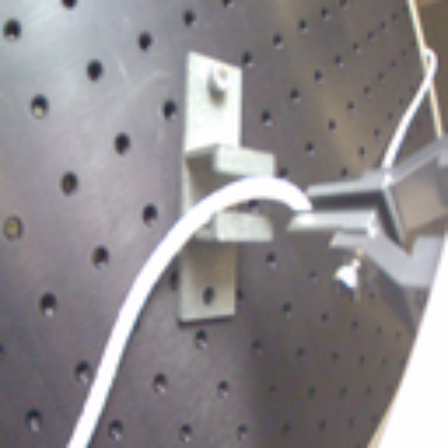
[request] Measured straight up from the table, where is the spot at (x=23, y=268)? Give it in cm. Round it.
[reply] 0
